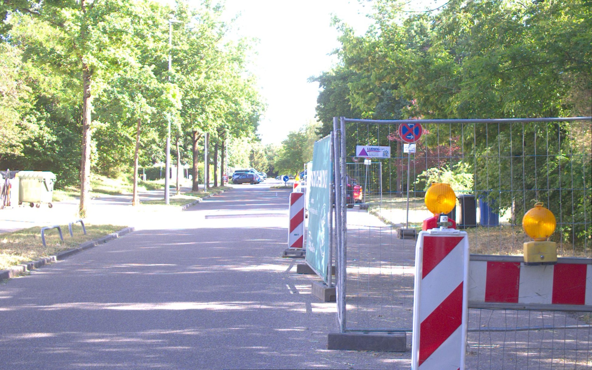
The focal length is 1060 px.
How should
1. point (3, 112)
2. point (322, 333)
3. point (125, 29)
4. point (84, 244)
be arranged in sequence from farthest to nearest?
1. point (3, 112)
2. point (125, 29)
3. point (84, 244)
4. point (322, 333)

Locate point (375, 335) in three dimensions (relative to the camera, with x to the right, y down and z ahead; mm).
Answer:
(703, 1321, 9131)

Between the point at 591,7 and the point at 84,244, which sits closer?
the point at 591,7

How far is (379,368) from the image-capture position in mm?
8470

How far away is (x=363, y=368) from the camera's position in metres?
8.37

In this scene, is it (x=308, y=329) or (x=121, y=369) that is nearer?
(x=121, y=369)

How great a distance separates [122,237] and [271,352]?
17.8 m

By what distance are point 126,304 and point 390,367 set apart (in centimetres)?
496

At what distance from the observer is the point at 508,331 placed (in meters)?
10.5

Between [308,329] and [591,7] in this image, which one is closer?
[308,329]

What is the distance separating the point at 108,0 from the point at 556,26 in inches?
694

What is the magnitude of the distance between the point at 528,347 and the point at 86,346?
3.99 meters

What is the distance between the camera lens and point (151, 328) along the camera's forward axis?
10.6 m

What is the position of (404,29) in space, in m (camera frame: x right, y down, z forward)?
(6.18, -8.42, 59.13)

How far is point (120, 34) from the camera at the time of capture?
30.5 meters

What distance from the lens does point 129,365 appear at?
856 cm

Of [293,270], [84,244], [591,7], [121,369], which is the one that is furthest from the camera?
[84,244]

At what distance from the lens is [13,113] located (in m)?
46.0

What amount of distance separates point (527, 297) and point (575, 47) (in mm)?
8961

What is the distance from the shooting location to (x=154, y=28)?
29404 mm

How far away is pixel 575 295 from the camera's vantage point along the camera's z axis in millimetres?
6142

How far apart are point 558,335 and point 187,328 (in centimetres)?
367

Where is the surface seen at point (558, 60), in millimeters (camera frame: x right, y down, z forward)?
(3728, -1693, 14881)
